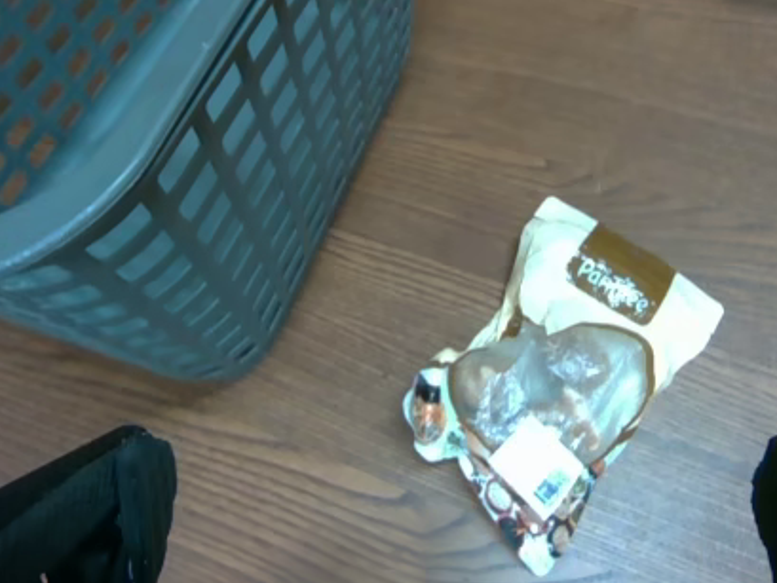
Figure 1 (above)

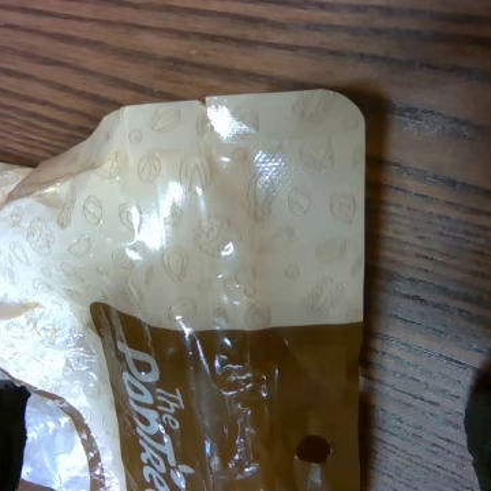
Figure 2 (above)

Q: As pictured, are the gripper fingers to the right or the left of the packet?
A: right
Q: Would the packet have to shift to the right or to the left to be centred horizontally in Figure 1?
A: left
